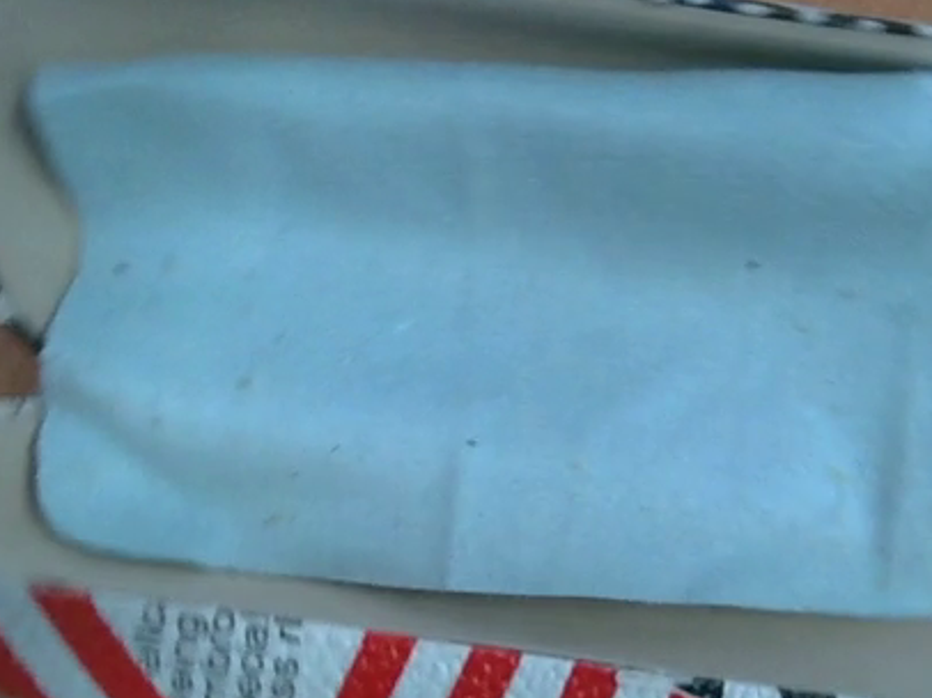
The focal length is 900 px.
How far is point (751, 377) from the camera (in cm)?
11.3
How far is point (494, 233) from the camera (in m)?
0.113
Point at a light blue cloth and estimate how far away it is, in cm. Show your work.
Position in the image: (786, 340)
Edges: (637, 73), (648, 601)
Span in the image = √((648 − 637)² + (601 − 73)²) = 528 px
Physical span ≈ 6.4 cm
Depth = focal length × physical span ÷ span in the image = 900 × 6.4 ÷ 528 = 10.9 cm
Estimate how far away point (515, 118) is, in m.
0.106
